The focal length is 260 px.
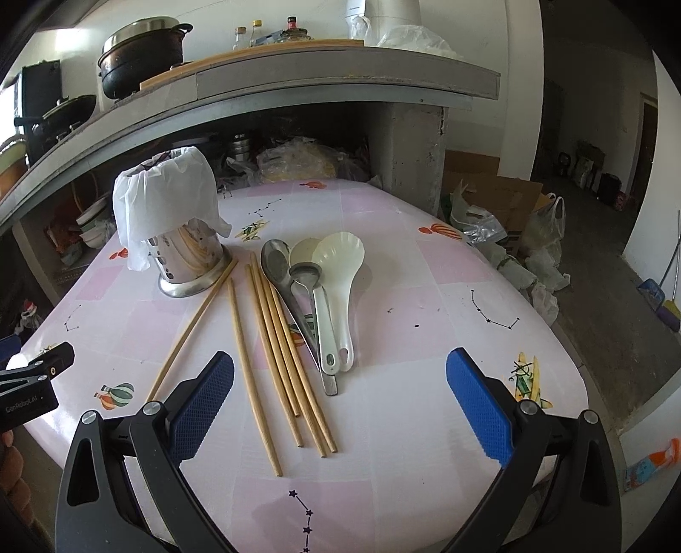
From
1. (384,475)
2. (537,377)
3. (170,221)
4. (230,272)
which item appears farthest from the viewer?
(230,272)

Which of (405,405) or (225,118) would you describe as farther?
(225,118)

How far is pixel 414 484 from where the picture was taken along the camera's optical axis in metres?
0.136

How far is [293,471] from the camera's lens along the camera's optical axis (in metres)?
0.149

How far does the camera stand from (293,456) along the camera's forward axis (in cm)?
15.8

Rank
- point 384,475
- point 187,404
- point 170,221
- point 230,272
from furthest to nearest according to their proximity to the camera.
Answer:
point 230,272, point 170,221, point 384,475, point 187,404

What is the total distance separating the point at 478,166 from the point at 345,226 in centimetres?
100.8

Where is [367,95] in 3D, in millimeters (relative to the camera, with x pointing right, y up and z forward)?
(59, 367, 422)

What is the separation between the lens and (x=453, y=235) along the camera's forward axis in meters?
0.405

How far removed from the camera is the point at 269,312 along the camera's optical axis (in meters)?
0.270

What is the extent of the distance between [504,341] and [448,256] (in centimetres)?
15.1

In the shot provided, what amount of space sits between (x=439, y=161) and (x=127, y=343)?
676mm

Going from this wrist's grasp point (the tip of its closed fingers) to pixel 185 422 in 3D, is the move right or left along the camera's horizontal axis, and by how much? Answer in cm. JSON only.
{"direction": "left", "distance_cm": 5.0}

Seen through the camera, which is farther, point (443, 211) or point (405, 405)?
point (443, 211)

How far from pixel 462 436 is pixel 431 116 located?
1.889ft

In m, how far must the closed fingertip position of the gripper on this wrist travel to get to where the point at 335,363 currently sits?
0.087

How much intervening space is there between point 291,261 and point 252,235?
134 mm

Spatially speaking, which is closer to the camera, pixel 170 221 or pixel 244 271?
pixel 170 221

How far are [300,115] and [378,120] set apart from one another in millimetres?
417

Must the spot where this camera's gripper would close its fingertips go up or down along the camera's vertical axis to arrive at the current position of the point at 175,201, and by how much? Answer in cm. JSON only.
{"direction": "up", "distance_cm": 11.8}

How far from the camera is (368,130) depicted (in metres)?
0.680

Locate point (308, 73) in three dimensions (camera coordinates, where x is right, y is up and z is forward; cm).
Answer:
(-5.0, 36.1, 34.8)

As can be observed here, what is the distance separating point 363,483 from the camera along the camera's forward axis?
5.54 inches

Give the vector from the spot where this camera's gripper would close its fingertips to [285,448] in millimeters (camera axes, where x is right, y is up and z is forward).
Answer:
(-39, -88, 33)

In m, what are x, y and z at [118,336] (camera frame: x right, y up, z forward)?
(-0.279, -0.071, 0.242)

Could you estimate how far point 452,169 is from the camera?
1.030m

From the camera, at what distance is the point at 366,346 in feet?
0.781
